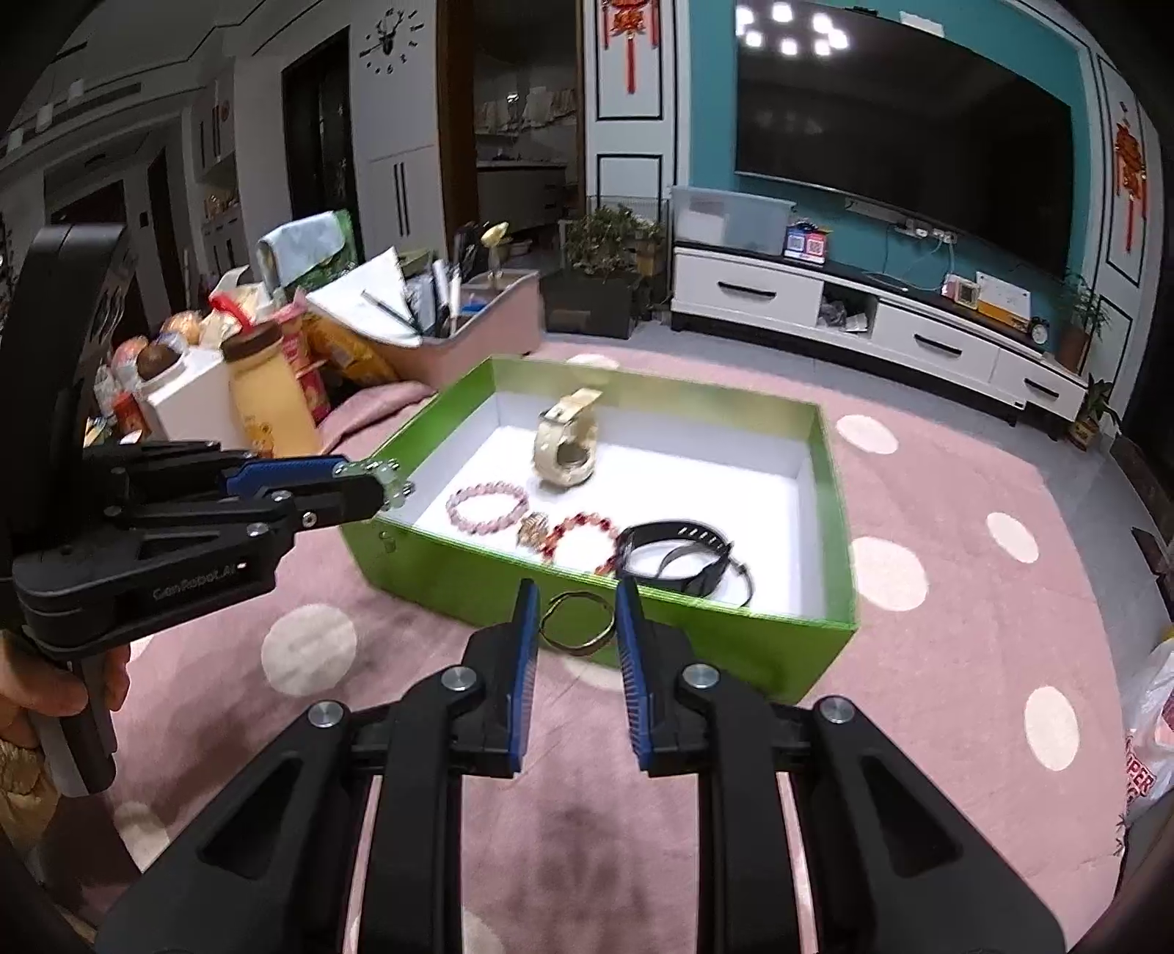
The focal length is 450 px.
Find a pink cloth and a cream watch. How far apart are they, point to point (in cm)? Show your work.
Pink cloth: pixel (580, 853), depth ≈ 14.7 cm
Cream watch: pixel (577, 465), depth ≈ 34.1 cm
Difference in the image plane ≈ 17.4 cm
Depth difference = 34.1 − 14.7 = 19.4 cm
Total distance = √(difference in the image plane² + depth difference²) = √(17.4² + 19.4²) = 26.1 cm
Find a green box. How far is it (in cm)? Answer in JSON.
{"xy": [434, 568], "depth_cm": 22.2}
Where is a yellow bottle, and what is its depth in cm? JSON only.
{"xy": [266, 392], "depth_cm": 32.4}
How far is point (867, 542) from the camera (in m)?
0.288
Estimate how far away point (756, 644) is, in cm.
17.7
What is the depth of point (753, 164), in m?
1.462
